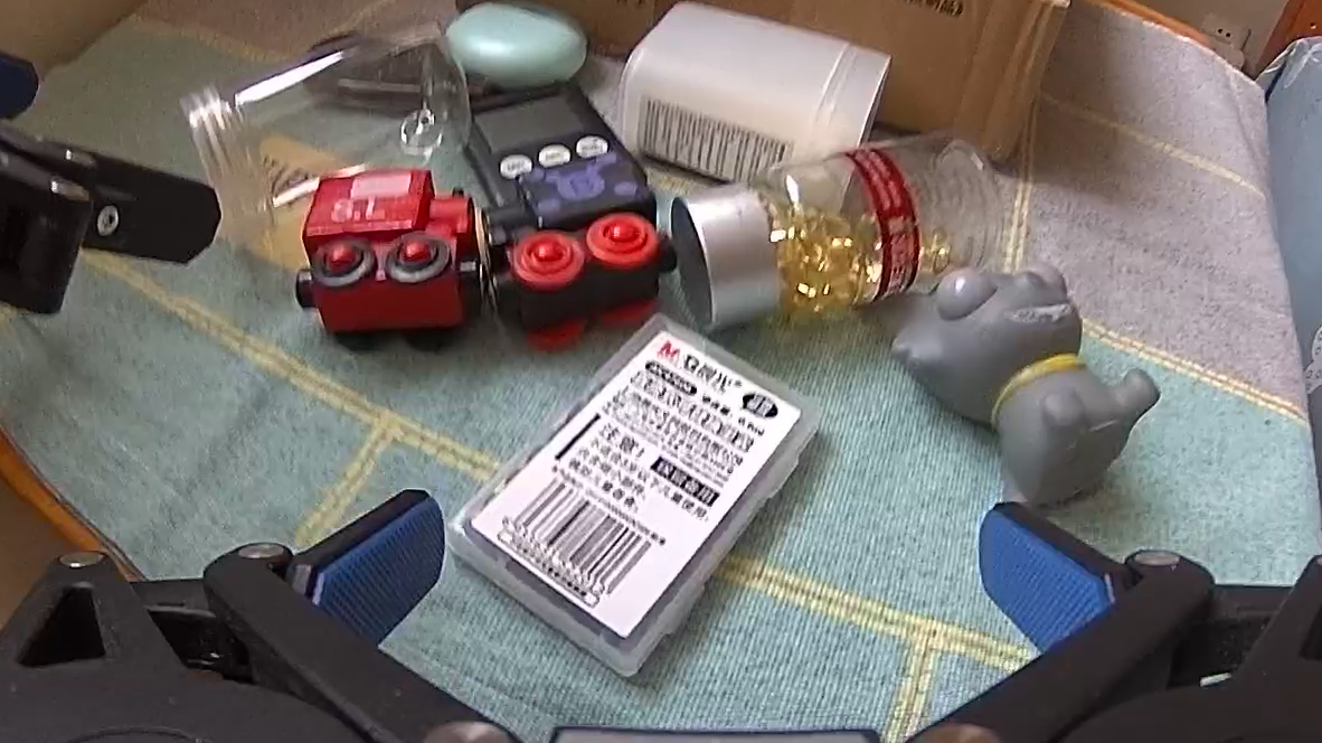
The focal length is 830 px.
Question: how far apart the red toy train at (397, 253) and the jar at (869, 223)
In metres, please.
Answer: 0.129

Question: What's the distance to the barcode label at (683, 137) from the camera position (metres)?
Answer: 0.279

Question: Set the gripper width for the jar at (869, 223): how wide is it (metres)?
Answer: 0.043

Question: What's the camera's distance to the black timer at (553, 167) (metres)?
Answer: 0.247

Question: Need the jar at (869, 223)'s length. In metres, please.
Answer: 0.097

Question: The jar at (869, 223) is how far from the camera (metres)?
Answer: 0.228

